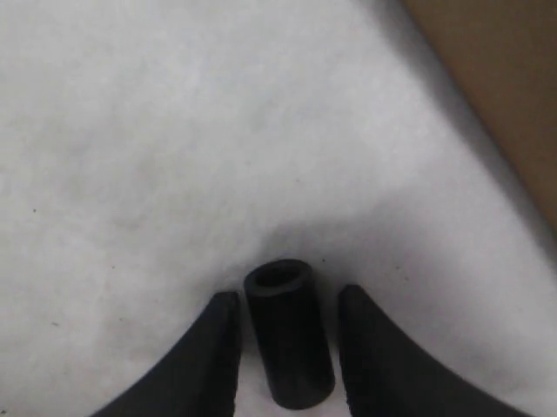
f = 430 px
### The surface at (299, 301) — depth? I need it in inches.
roughly 4 inches

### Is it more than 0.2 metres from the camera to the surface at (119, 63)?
no

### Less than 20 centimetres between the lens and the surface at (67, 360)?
yes

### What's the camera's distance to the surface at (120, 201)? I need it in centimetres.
roughly 11 centimetres

